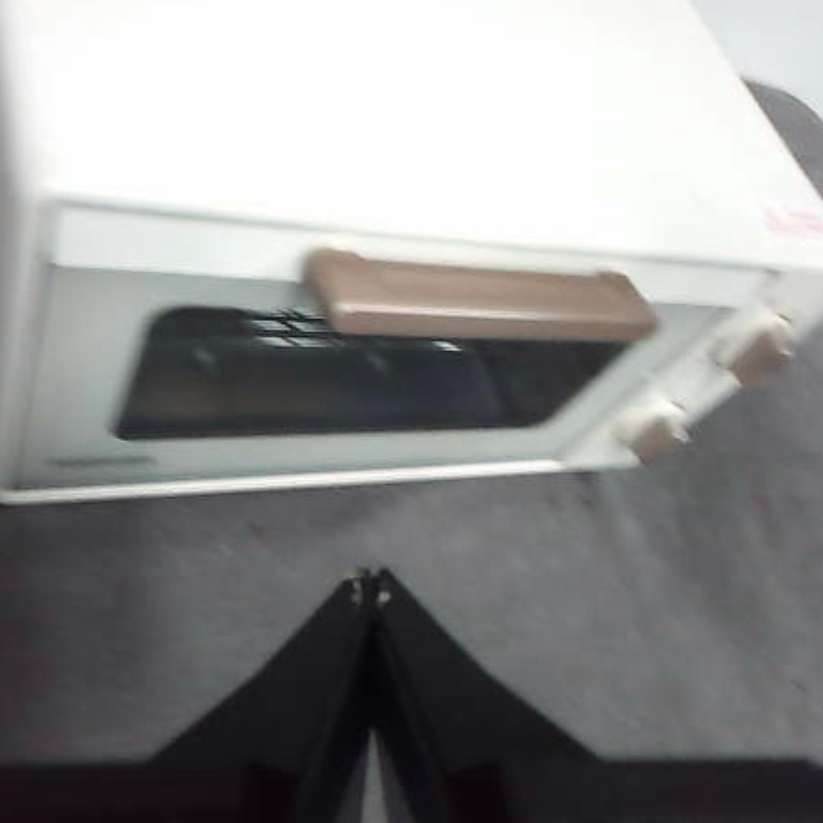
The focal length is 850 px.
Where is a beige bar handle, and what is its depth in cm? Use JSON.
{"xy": [366, 295], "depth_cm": 25.8}
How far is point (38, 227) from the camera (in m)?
0.226
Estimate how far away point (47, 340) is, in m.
0.270
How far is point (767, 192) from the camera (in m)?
0.373
